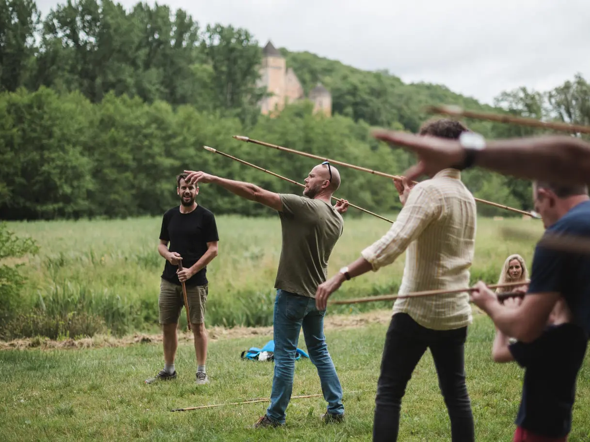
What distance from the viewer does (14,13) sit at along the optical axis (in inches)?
1800

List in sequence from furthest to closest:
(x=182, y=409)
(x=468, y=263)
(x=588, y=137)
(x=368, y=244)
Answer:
(x=368, y=244) → (x=588, y=137) → (x=182, y=409) → (x=468, y=263)

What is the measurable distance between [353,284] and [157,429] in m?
12.4

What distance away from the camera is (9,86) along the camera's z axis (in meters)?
47.3

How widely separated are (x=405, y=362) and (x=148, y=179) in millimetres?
54529

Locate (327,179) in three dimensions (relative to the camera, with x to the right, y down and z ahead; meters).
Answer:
(0.31, -0.38, 6.16)

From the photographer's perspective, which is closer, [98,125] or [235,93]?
[98,125]

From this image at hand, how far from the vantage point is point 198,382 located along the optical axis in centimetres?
784

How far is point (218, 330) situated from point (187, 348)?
2.52 metres

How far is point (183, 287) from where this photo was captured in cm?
788

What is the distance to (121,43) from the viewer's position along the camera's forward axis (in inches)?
2585

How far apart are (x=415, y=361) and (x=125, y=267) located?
1460 centimetres

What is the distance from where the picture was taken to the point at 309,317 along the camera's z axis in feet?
20.1

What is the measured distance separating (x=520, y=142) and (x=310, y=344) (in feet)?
15.5

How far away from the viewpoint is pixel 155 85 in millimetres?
69963

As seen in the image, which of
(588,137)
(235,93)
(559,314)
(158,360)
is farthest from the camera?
(235,93)

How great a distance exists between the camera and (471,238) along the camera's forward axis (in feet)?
13.6

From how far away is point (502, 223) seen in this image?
79.4 inches

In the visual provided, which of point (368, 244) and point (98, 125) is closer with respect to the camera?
point (368, 244)

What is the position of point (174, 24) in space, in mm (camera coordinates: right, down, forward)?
(-13983, -22913, 77324)

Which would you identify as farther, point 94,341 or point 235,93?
point 235,93

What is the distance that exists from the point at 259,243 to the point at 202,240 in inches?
765

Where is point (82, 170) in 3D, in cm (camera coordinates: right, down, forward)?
(-1559, -369, 4886)
